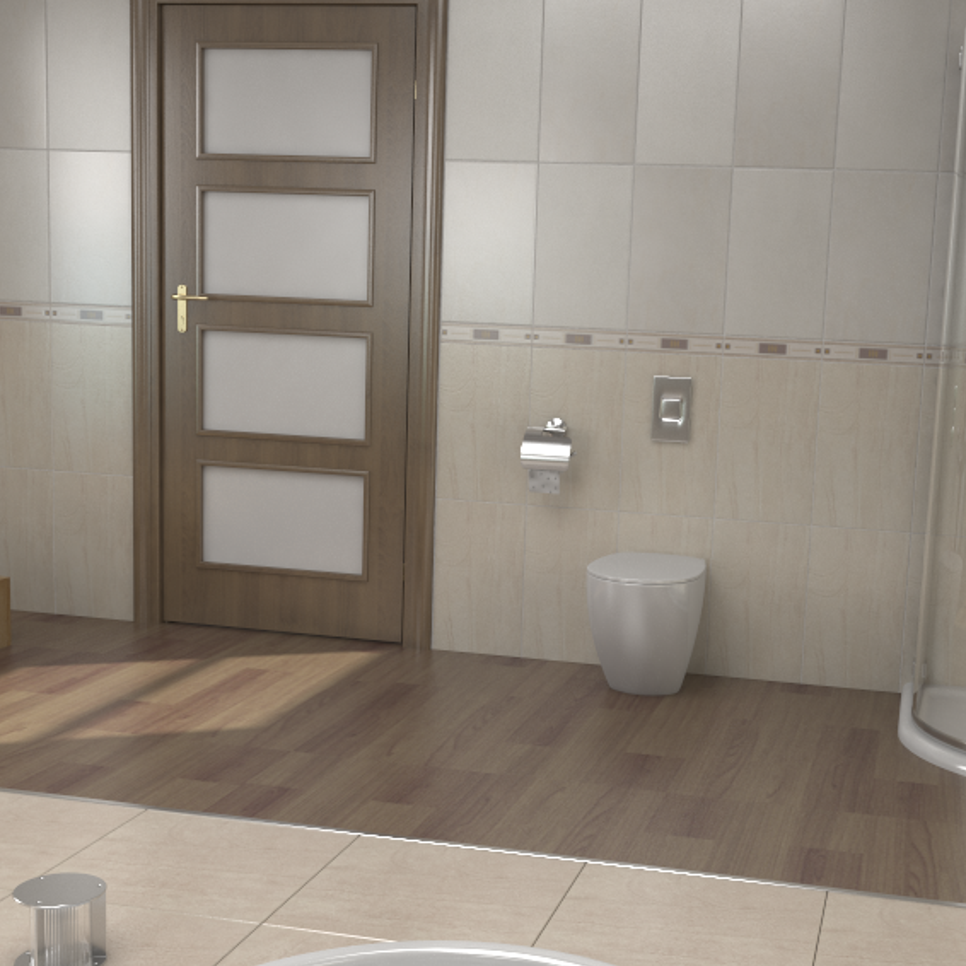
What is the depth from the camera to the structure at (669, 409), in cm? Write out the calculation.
Edge pixels: (673, 377), (670, 442)
Real size across the view ≈ 20.2 cm
Size in pixels = √((673 - 670)² + (442 - 377)²) = 65 px
Focal length ≈ 1510 px
Depth = focal length × real size / size in pixels = 1510 × 20.2 / 65 = 469.3 cm
